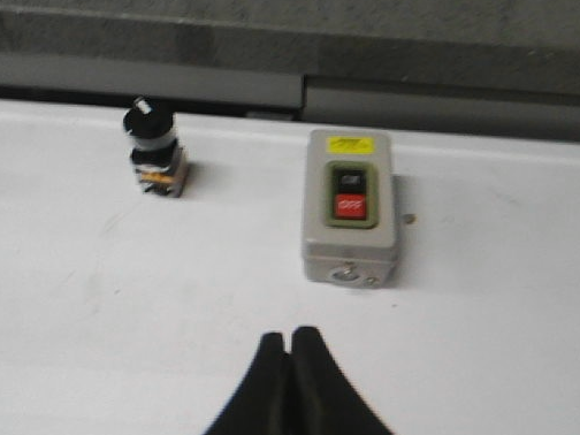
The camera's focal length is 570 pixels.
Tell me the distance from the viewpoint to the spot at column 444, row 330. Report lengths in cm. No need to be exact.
36 cm.
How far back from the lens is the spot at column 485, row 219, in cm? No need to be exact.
42 cm.
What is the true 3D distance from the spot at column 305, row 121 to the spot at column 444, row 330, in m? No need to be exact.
0.22 m.
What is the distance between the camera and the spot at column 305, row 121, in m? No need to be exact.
0.48 m.
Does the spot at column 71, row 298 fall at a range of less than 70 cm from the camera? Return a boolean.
True
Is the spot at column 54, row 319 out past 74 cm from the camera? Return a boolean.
False
